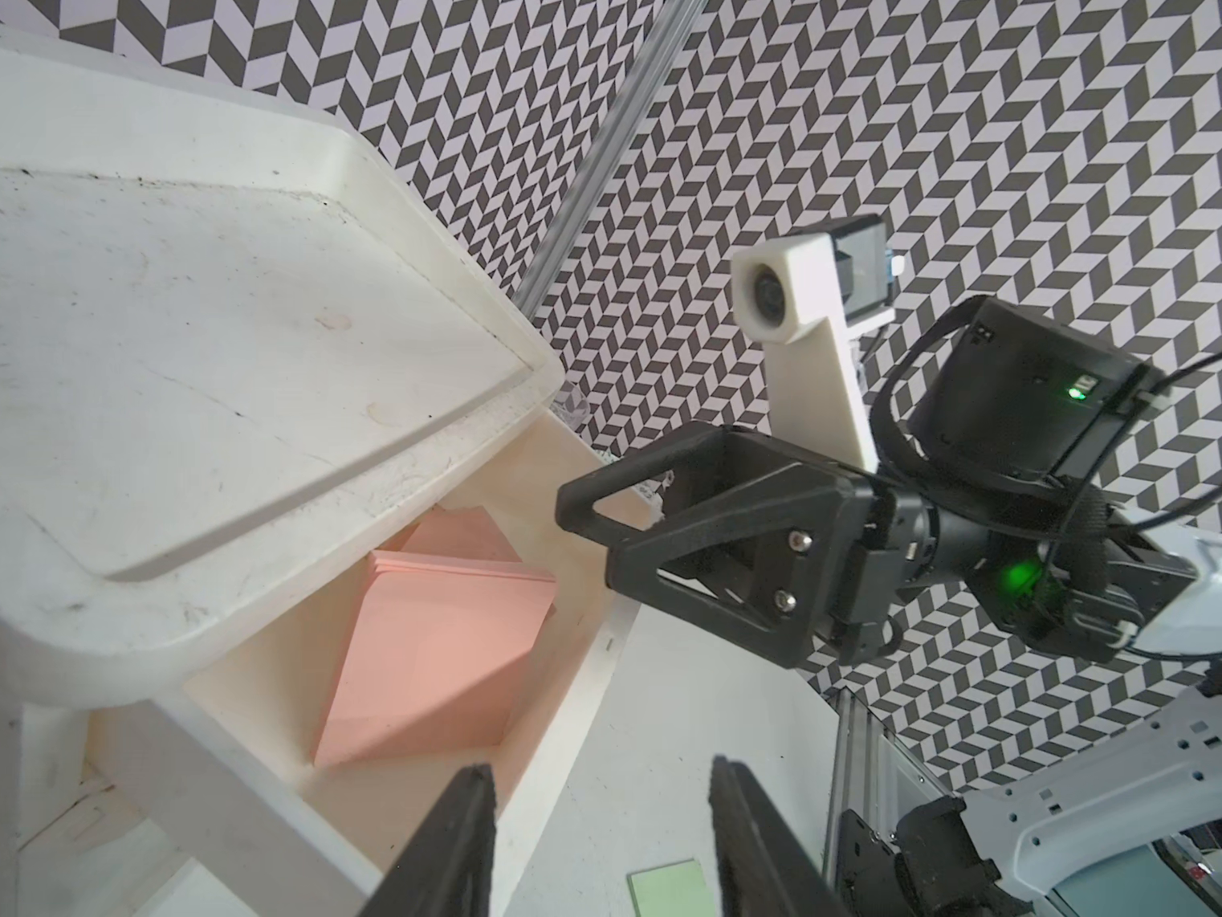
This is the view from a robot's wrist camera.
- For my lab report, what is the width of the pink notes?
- 83 mm.
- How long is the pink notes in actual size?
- 125 mm.
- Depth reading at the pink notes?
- 239 mm.
